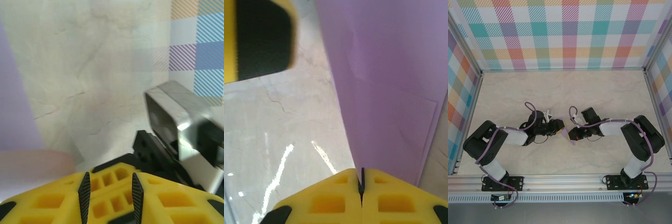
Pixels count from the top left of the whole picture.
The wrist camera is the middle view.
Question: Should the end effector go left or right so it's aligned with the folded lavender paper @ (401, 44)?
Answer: Right!

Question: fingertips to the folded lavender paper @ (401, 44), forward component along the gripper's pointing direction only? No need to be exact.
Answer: Approximately 3 centimeters.

